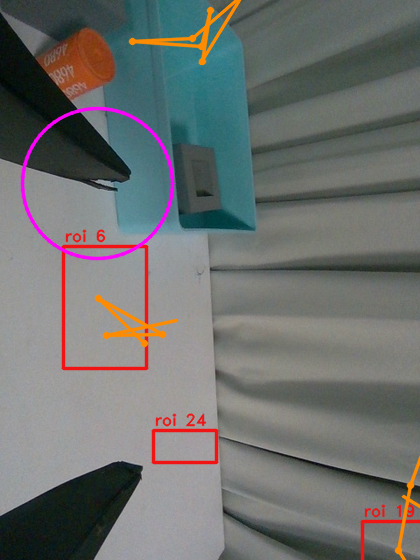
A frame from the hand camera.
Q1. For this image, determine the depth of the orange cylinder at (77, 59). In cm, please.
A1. around 32.1 centimetres

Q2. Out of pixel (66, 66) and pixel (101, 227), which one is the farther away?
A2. pixel (101, 227)

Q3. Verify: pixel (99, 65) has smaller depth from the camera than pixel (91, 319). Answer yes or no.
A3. yes

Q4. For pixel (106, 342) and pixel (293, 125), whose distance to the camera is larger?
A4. pixel (293, 125)

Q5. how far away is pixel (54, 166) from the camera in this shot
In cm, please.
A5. around 8.8 centimetres

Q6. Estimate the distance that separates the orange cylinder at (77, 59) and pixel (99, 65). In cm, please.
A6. around 2.1 centimetres

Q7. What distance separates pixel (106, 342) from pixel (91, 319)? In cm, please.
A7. around 3.9 centimetres

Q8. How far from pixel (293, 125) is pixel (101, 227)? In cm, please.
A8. around 34.5 centimetres

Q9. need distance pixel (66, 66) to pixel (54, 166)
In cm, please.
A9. around 31.2 centimetres

